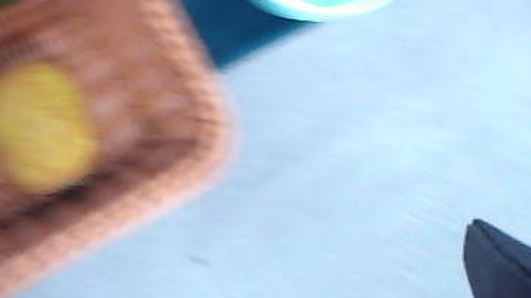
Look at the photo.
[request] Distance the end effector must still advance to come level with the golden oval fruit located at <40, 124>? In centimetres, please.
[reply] Roughly 20.5 centimetres ahead of the tips.
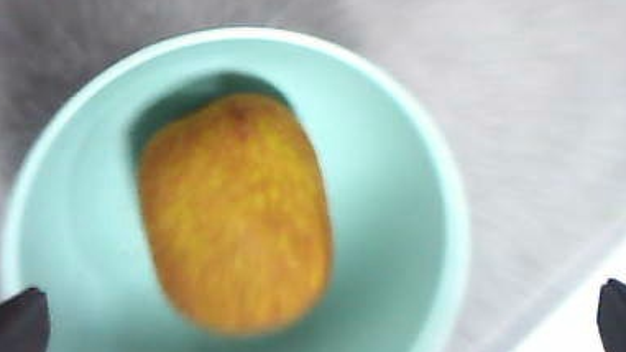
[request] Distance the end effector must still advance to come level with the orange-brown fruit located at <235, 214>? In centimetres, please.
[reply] Roughly 7.8 centimetres ahead of the tips.
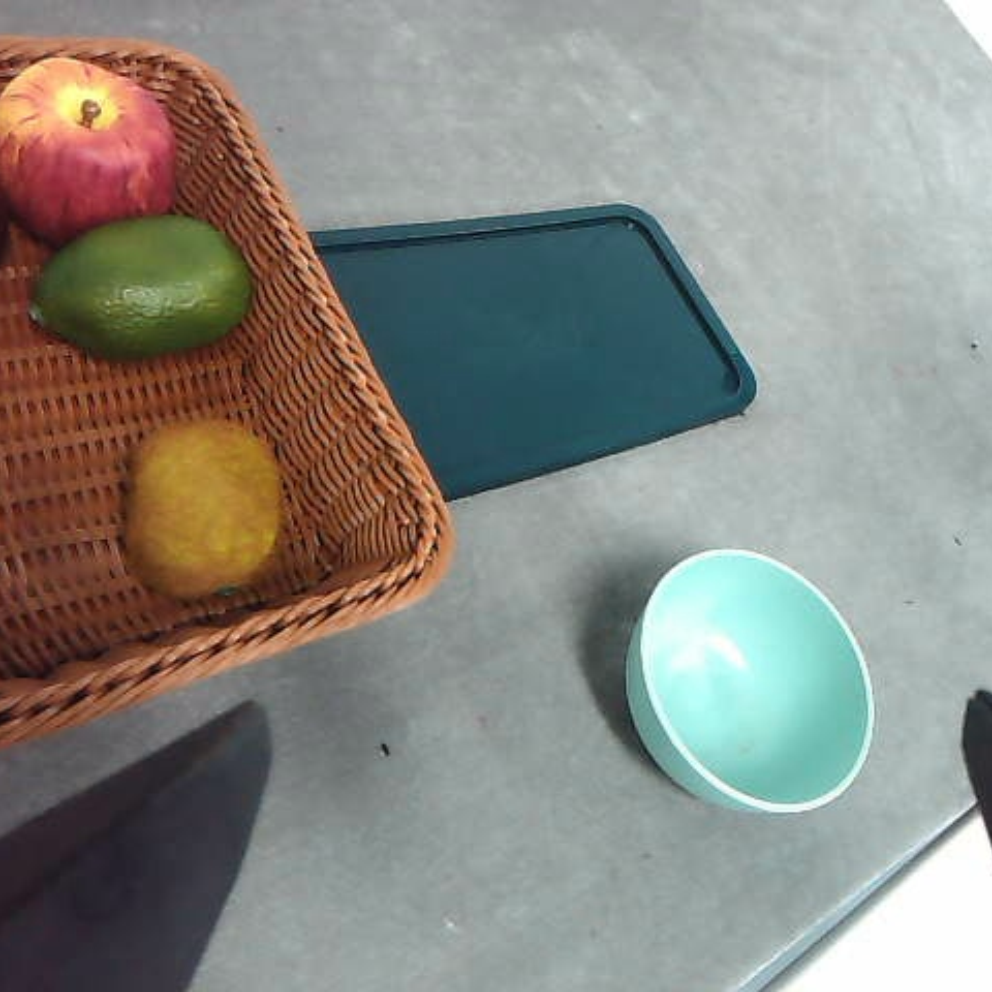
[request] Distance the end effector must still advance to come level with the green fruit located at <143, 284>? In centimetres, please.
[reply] Roughly 27.2 centimetres ahead of the tips.
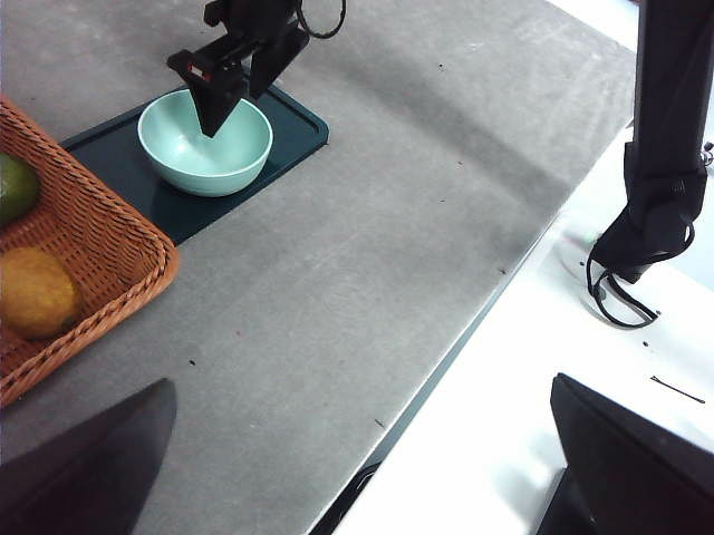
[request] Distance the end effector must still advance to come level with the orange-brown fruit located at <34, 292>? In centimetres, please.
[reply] Roughly 22.2 centimetres ahead of the tips.
